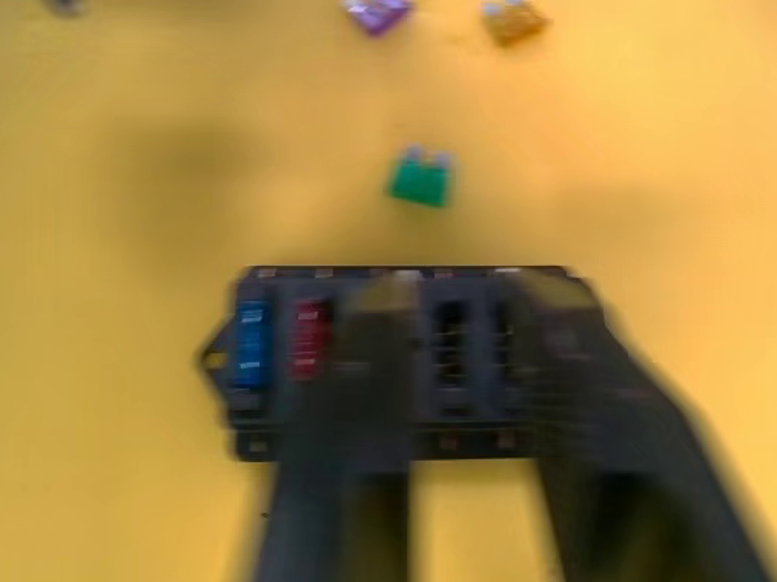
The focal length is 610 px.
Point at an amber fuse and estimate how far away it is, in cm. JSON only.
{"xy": [509, 25], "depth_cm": 20.6}
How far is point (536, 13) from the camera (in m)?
0.208
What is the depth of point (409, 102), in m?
0.197
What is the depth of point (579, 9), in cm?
21.6
